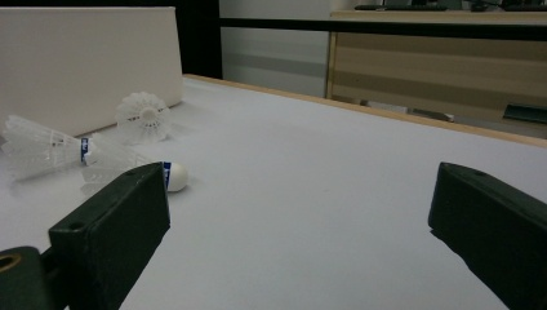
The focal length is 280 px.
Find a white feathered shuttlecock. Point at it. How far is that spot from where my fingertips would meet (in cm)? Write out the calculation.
Where the fingertips would meet: at (295, 171), depth: about 11.2 cm
White feathered shuttlecock: at (143, 119), depth: about 33.8 cm
Ahead = object depth - fingertip depth = 33.8 - 11.2 = 22.6 cm
Right of the fingertips: about -16.5 cm
Down from the fingertips: about -4.9 cm
Total distance = sqrt(ahead^2 + right^2 + down^2) = sqrt(22.6^2 + (-16.5)^2 + (-4.9)^2) = 28.4 cm
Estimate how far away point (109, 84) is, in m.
0.364
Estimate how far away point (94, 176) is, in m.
0.241
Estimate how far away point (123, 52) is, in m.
0.367
